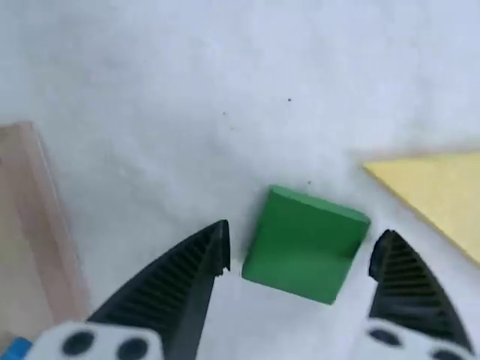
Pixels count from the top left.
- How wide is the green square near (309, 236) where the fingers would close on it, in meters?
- Just about 0.035 meters.
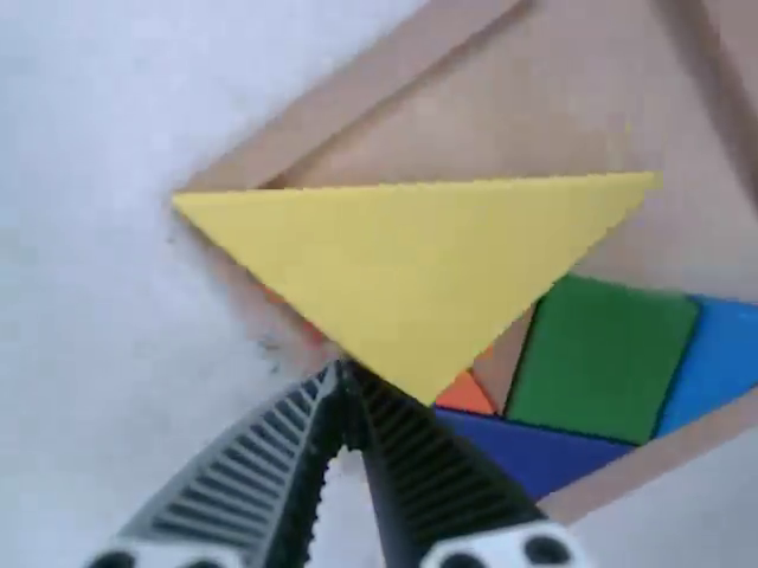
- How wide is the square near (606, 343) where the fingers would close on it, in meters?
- Just about 0.036 meters.
